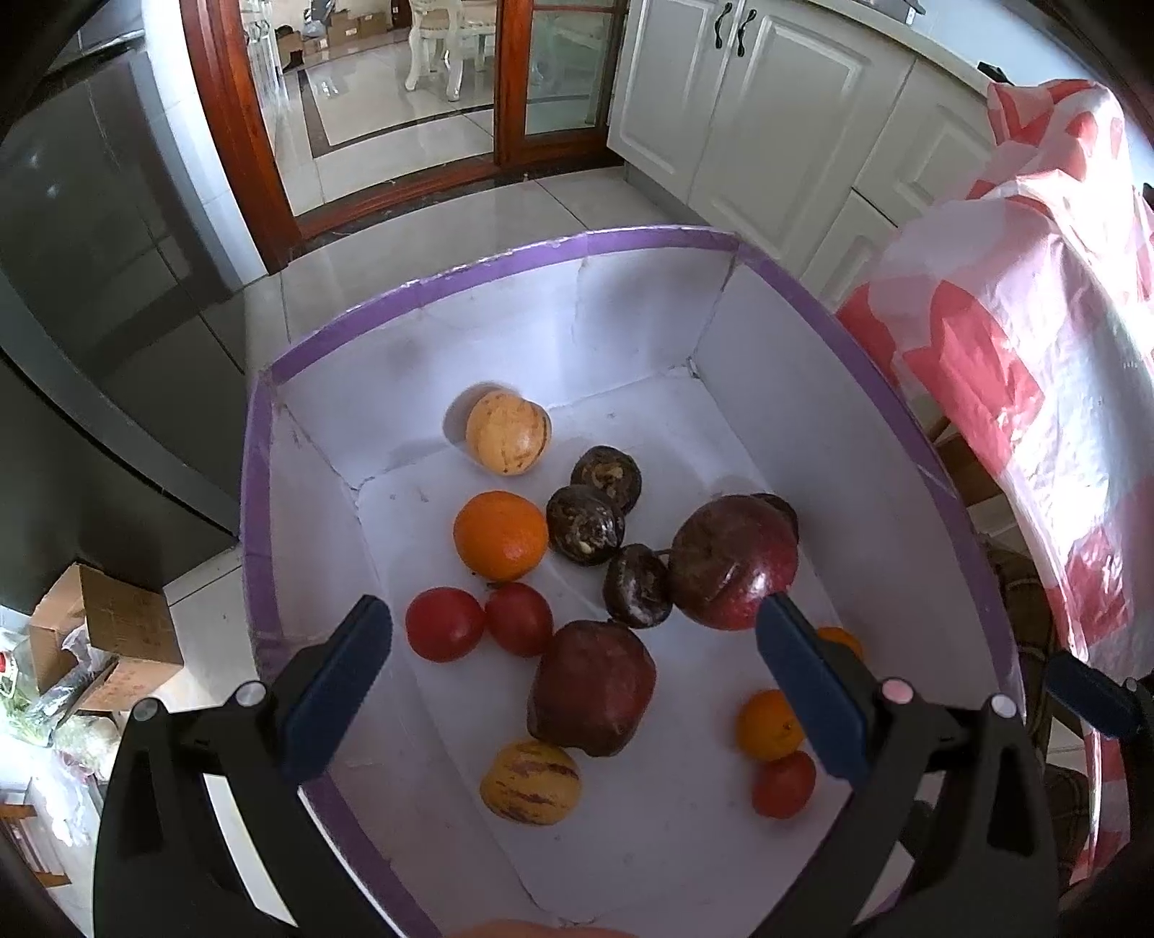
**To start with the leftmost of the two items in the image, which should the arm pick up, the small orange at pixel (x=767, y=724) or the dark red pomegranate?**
The dark red pomegranate.

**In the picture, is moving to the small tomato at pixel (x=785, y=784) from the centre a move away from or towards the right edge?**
Towards.

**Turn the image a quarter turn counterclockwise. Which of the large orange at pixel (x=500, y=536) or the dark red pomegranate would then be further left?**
The large orange.

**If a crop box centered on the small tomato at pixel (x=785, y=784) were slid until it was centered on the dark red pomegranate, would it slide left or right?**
Left.

